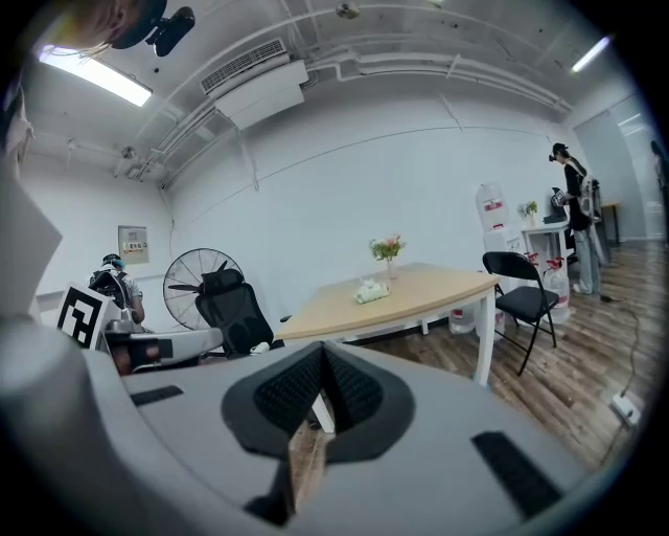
Farther one, the point at (378, 184) or the point at (395, 294)?
(A) the point at (378, 184)
(B) the point at (395, 294)

(A) the point at (378, 184)

Farther one, the point at (441, 328) or the point at (456, 370)?
(A) the point at (441, 328)
(B) the point at (456, 370)

(A) the point at (441, 328)

Has the point at (310, 131) got more than 2.8 meters of space between it and the camera?
(A) No
(B) Yes

(A) No

need distance the point at (441, 328) to the point at (310, 131)
(A) 3.99 meters
(B) 6.18 meters
(C) 1.67 meters
(D) 2.58 meters

(D) 2.58 meters

From where this photo was taken, how far away is the point at (349, 259)?
(A) 1.54 meters
(B) 3.04 meters

(A) 1.54 meters

quick q: the point at (405, 141) under 3 meters from the cam?
(A) Yes
(B) No

(A) Yes

For the log: distance between the point at (349, 259) and the point at (405, 141)?
(A) 3.34 meters
(B) 1.41 meters
(C) 0.92 meters
(D) 2.17 meters

(B) 1.41 meters

